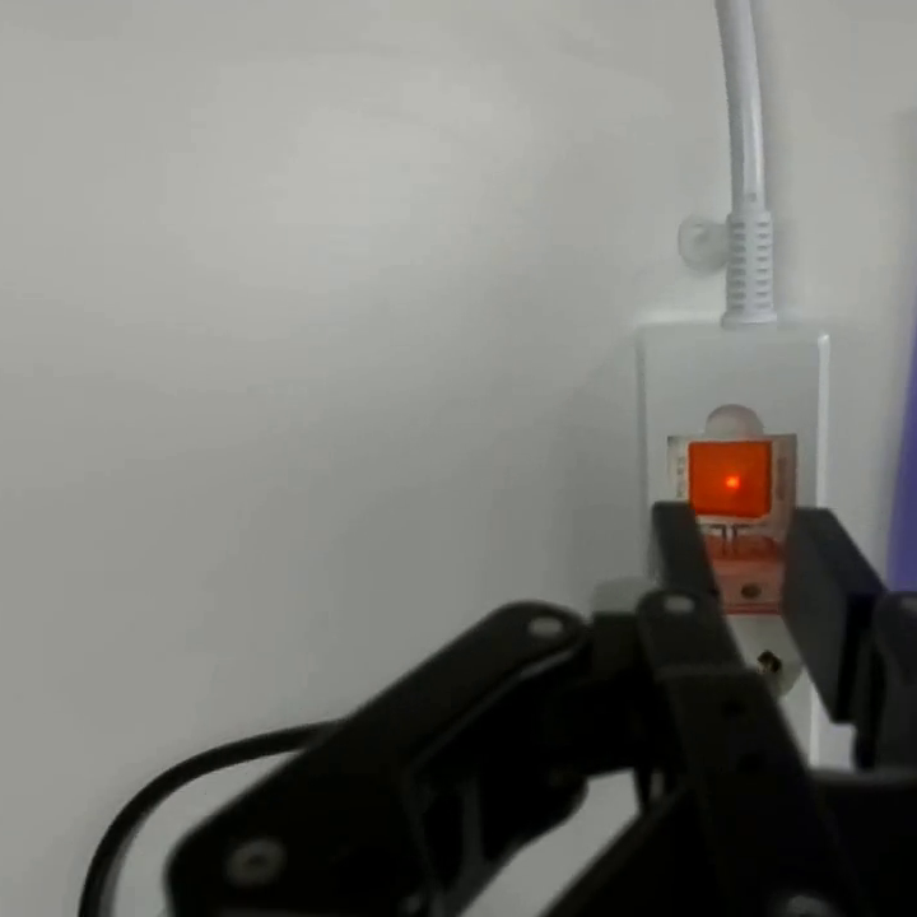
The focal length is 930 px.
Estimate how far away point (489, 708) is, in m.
0.104
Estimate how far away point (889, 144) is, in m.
0.253
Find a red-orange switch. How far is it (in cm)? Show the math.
Position in the image: (729, 466)
Opposite edges: (688, 479), (769, 479)
Size in pixels = 769 − 688 = 81 px
Real size ≈ 2.1 cm
Depth = focal length × real size ÷ size in pixels = 930 × 2.1 ÷ 81 = 24.1 cm
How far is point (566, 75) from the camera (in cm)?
25.7
